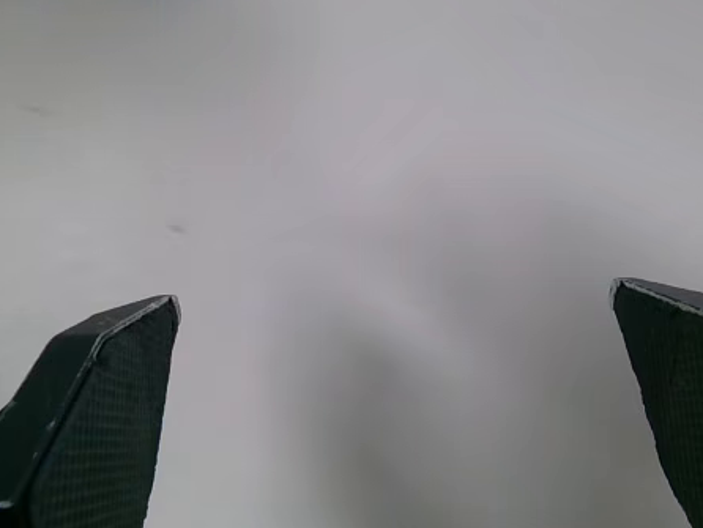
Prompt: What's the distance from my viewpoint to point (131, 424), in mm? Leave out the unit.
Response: 78

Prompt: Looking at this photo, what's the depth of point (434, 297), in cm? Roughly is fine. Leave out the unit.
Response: 18

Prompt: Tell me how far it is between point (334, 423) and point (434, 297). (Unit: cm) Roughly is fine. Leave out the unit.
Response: 5

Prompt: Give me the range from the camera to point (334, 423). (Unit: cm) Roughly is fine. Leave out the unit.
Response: 15

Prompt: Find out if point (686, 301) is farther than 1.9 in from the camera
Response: yep

